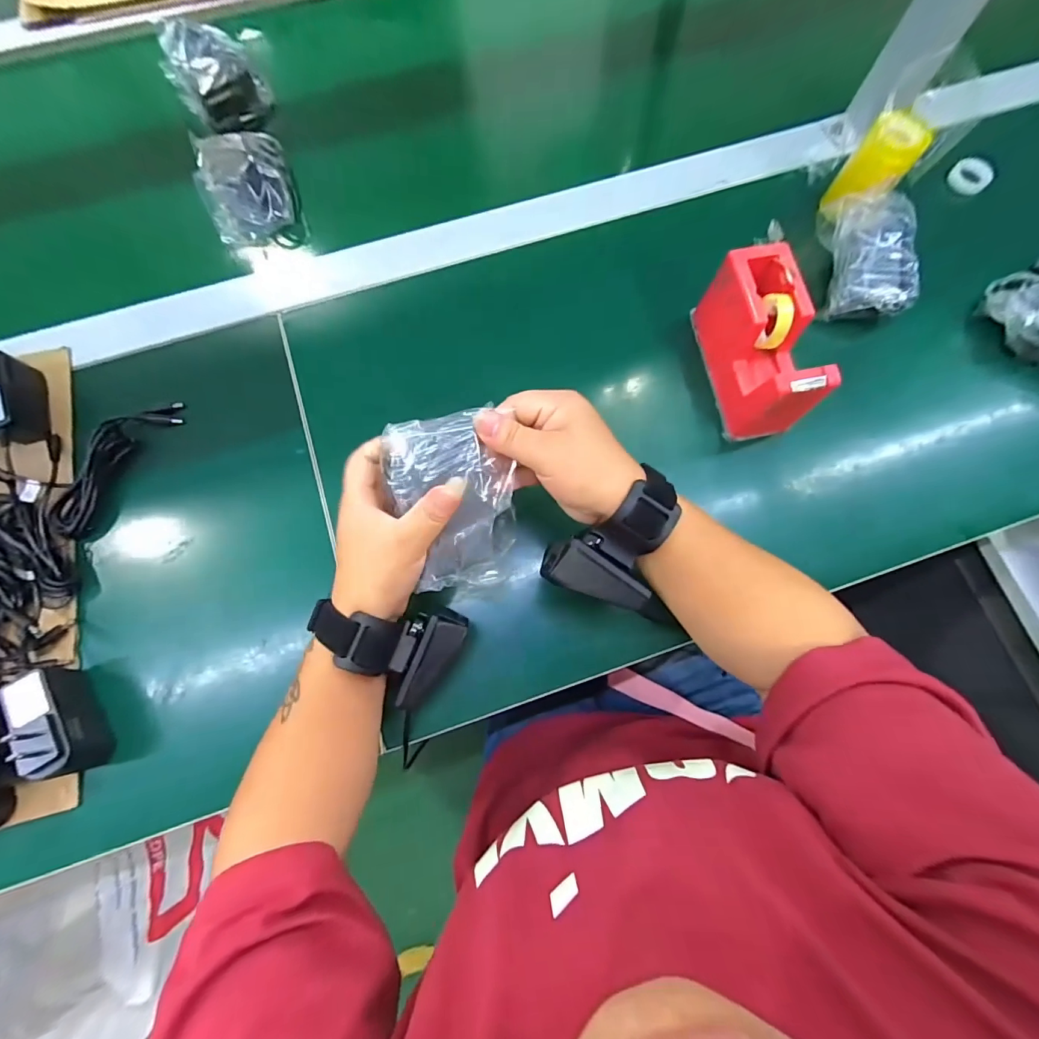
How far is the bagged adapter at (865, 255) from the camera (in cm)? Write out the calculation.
Edge pixels: (871, 194), (871, 317)
Physical size ≈ 11.2 cm
Size in pixels = 317 - 194 = 123 px
Focal length ≈ 440 px
Depth = focal length * physical size / size in pixels = 440 * 11.2 / 123 = 40.1 cm
